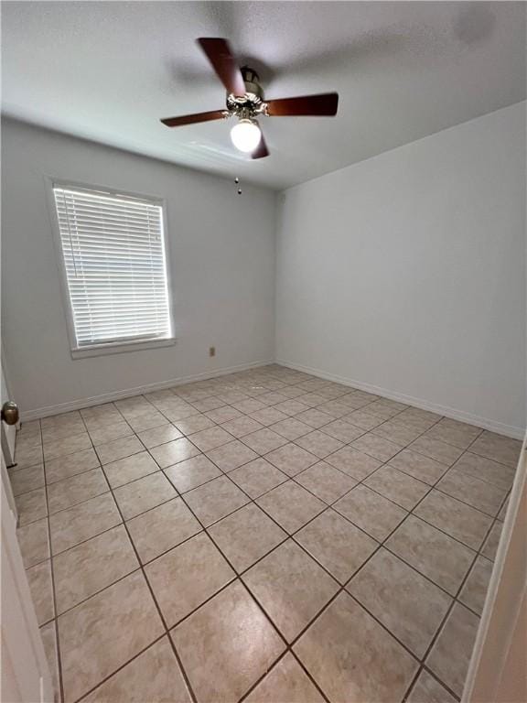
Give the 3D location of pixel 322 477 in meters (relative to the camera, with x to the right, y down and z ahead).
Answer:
(0.39, 0.84, 1.86)

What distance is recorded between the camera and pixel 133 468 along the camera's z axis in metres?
1.97

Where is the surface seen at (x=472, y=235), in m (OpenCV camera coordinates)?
(1.75, -0.97, 2.35)

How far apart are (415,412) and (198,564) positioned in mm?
2386

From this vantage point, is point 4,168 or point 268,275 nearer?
point 4,168

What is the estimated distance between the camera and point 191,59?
1.61 metres

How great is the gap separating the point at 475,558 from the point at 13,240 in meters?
3.78

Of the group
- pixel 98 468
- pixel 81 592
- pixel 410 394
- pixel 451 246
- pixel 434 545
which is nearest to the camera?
pixel 81 592

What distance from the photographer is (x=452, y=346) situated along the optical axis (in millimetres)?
2580

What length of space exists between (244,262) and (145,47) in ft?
7.82

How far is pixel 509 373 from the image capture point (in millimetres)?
2295

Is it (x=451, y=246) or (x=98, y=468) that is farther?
(x=451, y=246)

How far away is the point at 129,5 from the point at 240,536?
261 centimetres

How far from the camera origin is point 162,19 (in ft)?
4.52

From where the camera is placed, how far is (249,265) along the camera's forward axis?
3895 mm

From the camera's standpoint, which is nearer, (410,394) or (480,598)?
(480,598)

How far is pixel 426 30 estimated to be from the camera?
143 centimetres

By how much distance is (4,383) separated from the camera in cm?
221

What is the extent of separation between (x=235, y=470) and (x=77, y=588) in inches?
38.1

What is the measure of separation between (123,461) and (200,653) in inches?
53.0

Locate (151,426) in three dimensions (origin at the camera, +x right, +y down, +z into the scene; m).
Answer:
(-1.02, 0.68, 2.55)

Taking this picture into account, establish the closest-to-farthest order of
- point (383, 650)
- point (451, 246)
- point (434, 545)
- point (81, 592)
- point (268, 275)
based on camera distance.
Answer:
point (383, 650) → point (81, 592) → point (434, 545) → point (451, 246) → point (268, 275)

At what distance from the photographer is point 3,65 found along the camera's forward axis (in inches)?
64.4
